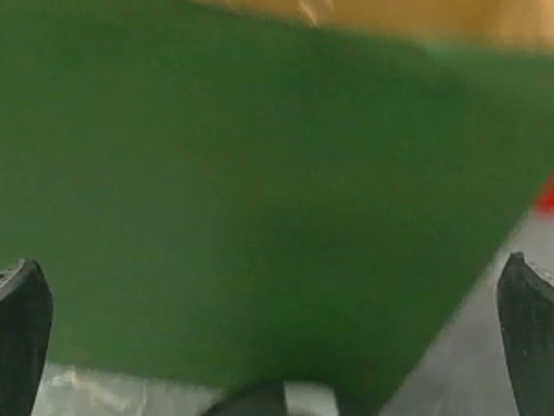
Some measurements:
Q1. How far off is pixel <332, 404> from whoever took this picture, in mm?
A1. About 289 mm.

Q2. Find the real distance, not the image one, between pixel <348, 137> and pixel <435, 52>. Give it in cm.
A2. About 3.7 cm.

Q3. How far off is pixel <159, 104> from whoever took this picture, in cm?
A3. About 19.7 cm.

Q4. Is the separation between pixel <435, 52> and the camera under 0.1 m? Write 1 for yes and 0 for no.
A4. 0

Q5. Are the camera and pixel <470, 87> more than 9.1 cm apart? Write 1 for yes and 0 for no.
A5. 1

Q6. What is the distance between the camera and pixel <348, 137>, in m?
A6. About 0.199 m.

